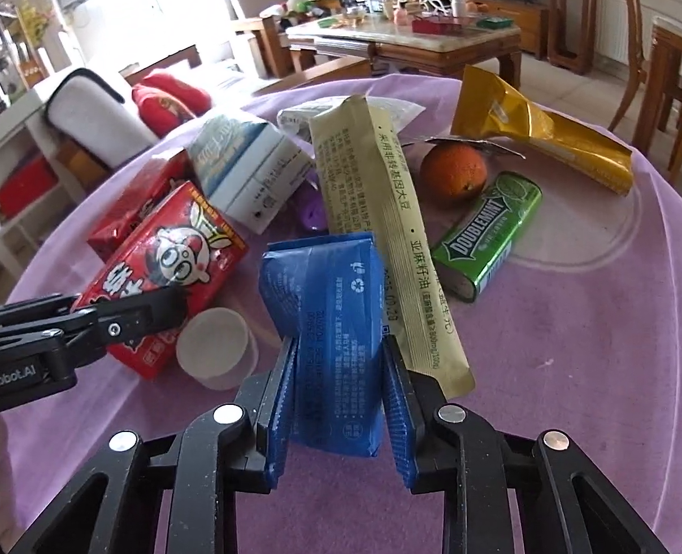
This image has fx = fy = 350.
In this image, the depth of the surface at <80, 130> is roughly 638 millimeters.
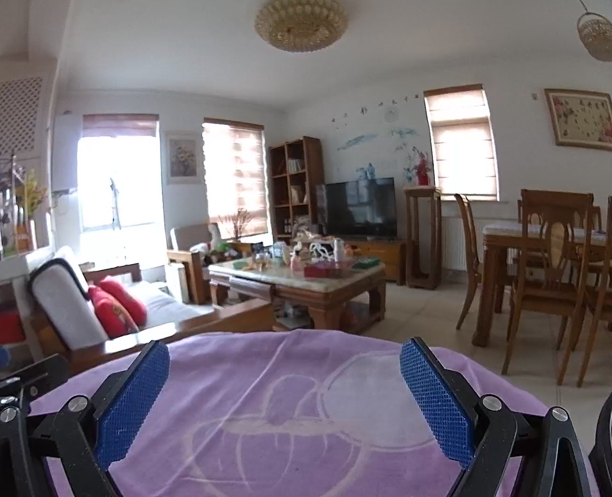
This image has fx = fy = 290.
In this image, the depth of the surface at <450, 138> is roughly 3154 millimeters.
